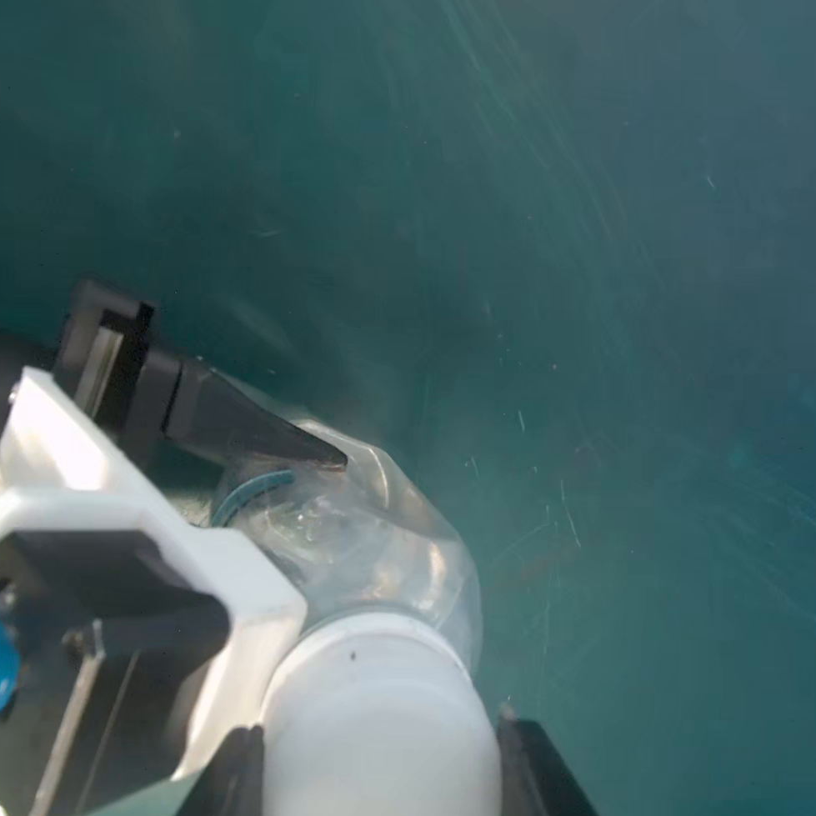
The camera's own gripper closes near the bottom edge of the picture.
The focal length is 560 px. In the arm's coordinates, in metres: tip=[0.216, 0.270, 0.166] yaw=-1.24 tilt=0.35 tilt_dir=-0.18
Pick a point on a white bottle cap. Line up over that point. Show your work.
White bottle cap: pixel (379, 806)
Going straight down, the gripper lands at: (365, 762)
Gap right in the image ≈ 0.000 m
Gap up in the image ≈ -0.002 m
Image right, in the arm's axes = (cos(yaw), sin(yaw)) = (cos(-1.24), sin(-1.24)) = (0.325, -0.946)
Image up, in the arm's axes = (-sin(yaw), cos(yaw)) = (0.946, 0.325)
Move = gap right × image right + gap up × image up = 0.000 × (0.325, -0.946) + (-0.002) × (0.946, 0.325) = (-0.002, -0.001) m
New position = tip + move = (0.216, 0.270) + (-0.002, -0.001) = (0.214, 0.269) m
Length of the move = √((-0.002)² + (-0.001)²) = 0.002 m
Lined up already (within 0.02 m)? 0.002 < 0.02, so yes
